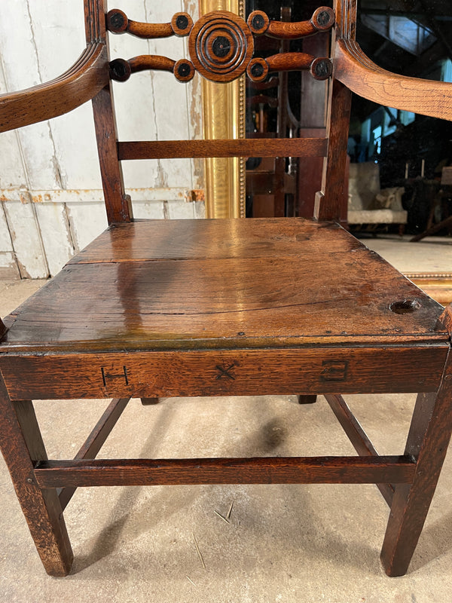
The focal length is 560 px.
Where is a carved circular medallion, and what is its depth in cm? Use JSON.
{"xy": [221, 46], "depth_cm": 86.6}
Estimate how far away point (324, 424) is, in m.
1.023
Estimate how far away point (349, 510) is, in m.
0.840
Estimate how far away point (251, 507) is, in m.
0.855
